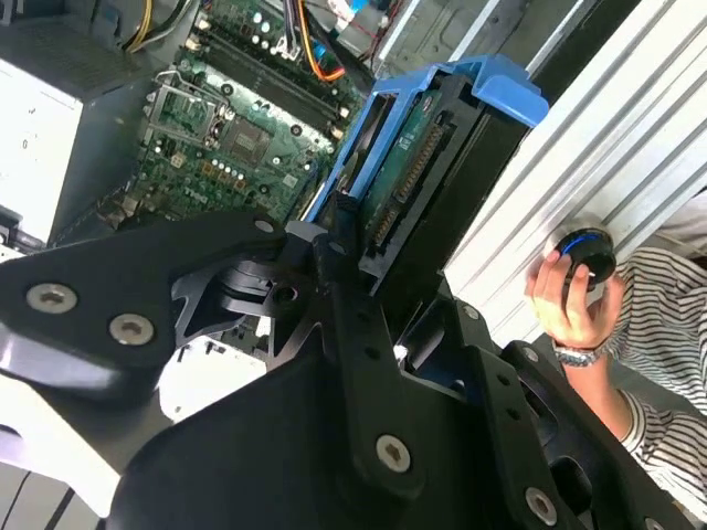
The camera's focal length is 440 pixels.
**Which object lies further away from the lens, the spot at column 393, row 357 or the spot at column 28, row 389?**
the spot at column 393, row 357

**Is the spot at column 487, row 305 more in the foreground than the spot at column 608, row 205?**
no

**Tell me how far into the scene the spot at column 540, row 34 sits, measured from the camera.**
0.319 m

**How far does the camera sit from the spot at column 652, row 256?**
0.763 m

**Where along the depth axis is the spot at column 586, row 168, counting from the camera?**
0.467 m

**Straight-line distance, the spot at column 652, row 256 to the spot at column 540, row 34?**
0.612 m

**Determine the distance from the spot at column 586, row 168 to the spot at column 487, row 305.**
0.202 m

